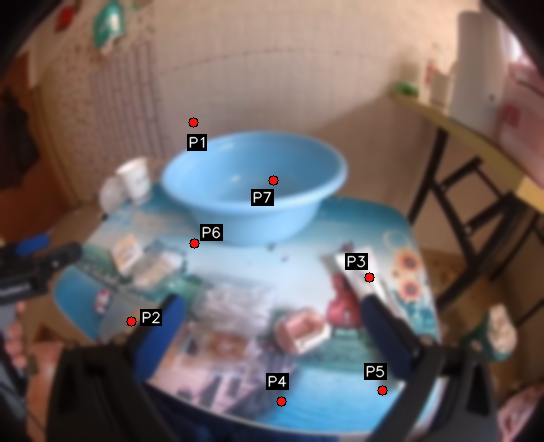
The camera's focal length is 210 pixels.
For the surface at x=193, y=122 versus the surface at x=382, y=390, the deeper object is the surface at x=193, y=122.
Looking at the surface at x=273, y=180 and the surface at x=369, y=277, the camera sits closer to the surface at x=369, y=277.
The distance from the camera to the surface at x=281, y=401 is 14.1 cm.
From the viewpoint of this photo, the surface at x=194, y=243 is 29.1 cm away.
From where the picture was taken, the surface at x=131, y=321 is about 18.4 cm away.
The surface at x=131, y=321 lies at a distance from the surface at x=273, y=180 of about 33.0 cm.
